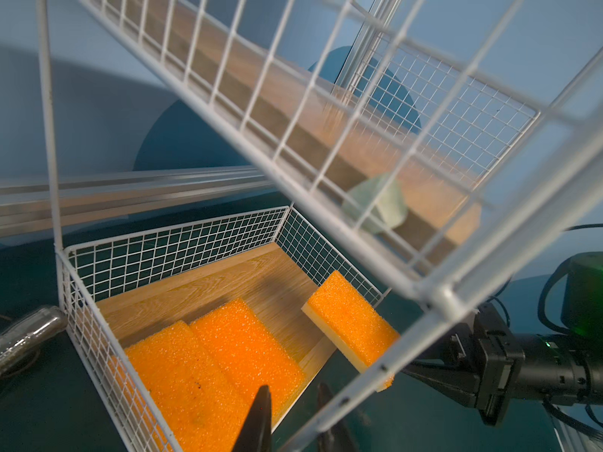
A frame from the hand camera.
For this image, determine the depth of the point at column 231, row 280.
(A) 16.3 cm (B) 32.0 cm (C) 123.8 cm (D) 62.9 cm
B
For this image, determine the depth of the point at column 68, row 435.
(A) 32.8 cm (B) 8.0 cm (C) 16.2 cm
C
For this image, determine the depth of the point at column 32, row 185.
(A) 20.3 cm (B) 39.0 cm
A
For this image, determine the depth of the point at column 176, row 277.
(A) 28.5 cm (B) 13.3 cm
A
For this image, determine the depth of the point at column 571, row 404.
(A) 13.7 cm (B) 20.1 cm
B
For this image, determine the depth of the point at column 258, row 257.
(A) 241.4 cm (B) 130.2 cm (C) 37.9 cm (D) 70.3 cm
C
